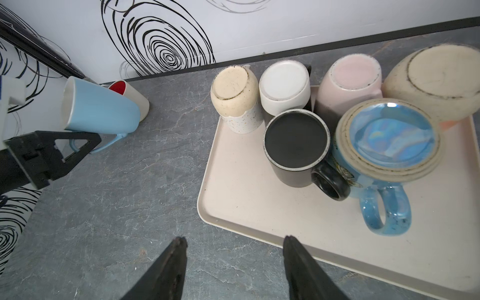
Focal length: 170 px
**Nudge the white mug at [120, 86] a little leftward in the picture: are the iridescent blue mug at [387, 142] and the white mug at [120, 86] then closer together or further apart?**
Further apart.

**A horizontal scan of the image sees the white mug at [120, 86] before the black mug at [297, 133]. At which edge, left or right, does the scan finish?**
Right.

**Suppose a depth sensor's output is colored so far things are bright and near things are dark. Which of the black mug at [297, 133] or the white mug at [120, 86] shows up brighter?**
The white mug.

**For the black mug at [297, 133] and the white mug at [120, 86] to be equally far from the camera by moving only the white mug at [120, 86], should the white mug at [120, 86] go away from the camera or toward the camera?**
Toward the camera.

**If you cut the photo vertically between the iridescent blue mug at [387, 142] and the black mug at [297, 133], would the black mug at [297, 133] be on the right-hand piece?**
No.

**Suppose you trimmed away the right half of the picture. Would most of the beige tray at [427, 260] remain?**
No.

